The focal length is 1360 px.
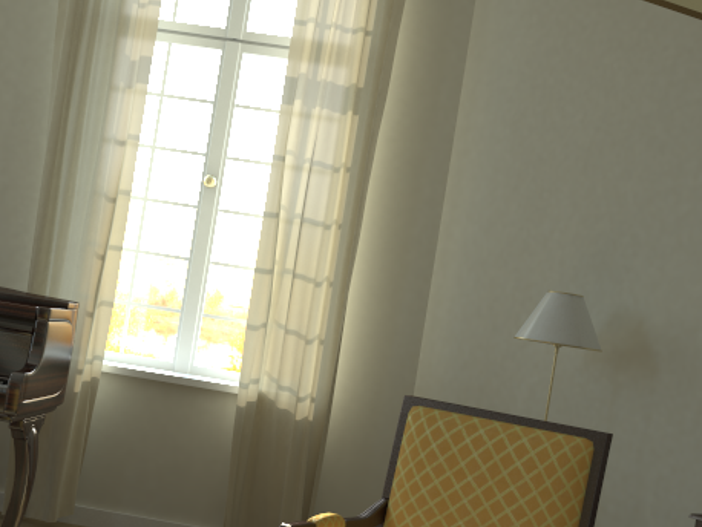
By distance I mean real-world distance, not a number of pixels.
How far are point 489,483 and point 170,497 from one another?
336 centimetres

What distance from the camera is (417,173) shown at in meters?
7.07

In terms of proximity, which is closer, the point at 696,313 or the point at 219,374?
the point at 696,313

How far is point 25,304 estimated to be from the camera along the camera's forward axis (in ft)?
17.5

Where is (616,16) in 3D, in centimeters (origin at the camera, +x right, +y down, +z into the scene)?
(122, -114, 645)

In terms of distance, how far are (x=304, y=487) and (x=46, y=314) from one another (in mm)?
2134

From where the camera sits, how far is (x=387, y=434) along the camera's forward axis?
276 inches

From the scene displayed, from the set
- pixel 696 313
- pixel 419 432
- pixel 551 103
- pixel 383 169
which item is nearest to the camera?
pixel 419 432

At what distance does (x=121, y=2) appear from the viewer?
22.8 feet

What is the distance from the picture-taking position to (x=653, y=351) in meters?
6.04

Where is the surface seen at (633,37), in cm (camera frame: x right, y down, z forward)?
(128, -103, 636)

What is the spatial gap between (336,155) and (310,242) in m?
0.46

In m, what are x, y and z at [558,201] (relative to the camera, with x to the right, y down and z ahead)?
(0.98, -0.29, 6.53)

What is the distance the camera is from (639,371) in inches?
239

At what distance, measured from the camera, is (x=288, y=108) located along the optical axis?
22.7 ft

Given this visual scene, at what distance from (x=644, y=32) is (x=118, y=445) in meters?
3.32

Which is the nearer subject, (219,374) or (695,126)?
(695,126)

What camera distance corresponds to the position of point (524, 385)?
6.52 metres

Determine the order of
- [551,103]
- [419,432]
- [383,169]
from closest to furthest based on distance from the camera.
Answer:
1. [419,432]
2. [551,103]
3. [383,169]

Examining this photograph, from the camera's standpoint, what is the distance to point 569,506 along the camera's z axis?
3884 mm

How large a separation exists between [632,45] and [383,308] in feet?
5.89

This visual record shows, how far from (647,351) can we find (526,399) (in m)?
0.69

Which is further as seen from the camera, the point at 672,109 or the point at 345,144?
the point at 345,144
